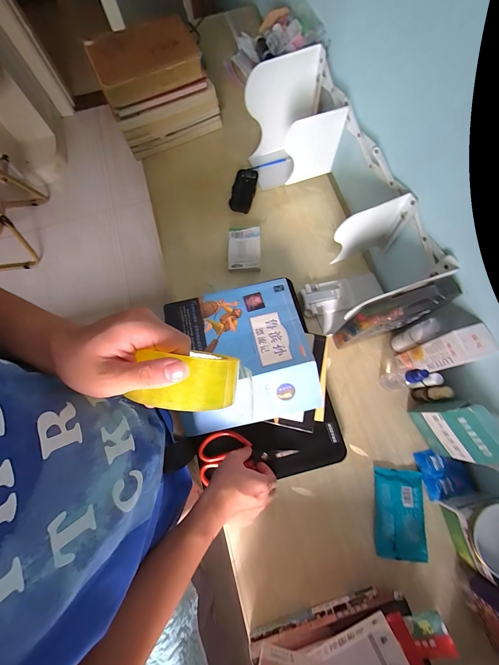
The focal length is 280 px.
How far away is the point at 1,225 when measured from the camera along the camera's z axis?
1213 millimetres

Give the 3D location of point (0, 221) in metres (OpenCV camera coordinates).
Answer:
(-1.083, -0.484, 1.198)

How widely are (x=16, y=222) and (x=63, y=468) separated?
72.13 inches

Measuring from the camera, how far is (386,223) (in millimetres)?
485

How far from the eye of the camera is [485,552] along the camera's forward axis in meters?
0.385

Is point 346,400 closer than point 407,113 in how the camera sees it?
Yes

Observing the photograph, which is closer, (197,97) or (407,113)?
(197,97)

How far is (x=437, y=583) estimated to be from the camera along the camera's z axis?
1.429ft

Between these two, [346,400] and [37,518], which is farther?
[346,400]

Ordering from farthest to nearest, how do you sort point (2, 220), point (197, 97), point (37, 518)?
point (2, 220) → point (197, 97) → point (37, 518)

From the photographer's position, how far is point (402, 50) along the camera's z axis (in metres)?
1.310

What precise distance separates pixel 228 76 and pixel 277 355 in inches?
31.41

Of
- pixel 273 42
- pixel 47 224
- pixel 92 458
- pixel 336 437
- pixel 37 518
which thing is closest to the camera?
pixel 37 518

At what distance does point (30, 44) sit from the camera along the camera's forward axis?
5.087 feet

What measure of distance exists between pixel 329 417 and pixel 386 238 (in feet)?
1.155

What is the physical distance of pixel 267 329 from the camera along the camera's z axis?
1.512ft

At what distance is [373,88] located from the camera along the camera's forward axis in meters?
1.454

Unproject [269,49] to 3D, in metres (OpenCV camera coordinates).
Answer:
(0.042, -0.594, 0.578)

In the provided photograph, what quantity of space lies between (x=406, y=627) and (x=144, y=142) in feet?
3.305

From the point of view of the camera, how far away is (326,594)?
44.9 centimetres

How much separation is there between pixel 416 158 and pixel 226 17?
1416 millimetres

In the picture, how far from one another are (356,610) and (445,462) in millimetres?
276

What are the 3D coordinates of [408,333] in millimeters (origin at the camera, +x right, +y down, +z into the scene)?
(279, 2, 485)
